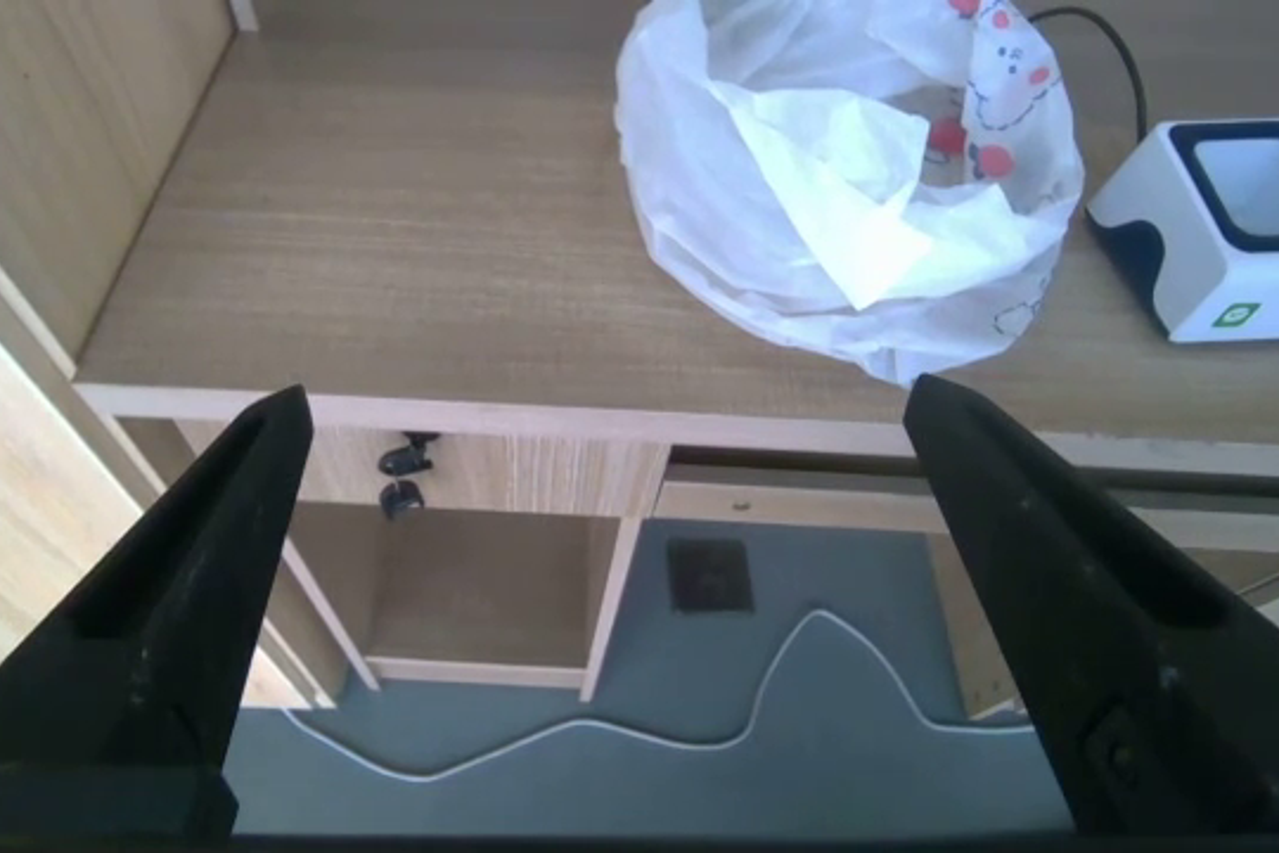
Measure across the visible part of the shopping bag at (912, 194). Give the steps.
Real span ≈ 24.7 cm
Edge pixels: (631, 194), (1081, 194)
Span in the image = 1081 − 631 = 450 px
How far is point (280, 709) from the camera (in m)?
0.97
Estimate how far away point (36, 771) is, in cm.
6.4
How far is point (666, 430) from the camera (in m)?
0.40
